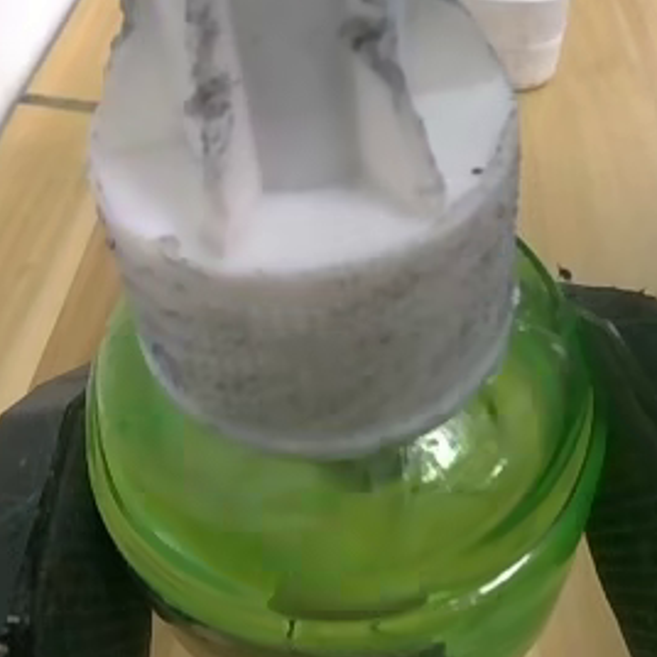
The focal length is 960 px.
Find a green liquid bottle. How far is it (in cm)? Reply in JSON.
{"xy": [339, 533], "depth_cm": 6.6}
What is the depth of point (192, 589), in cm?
6.8
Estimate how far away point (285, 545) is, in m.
0.066
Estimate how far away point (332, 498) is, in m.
0.065
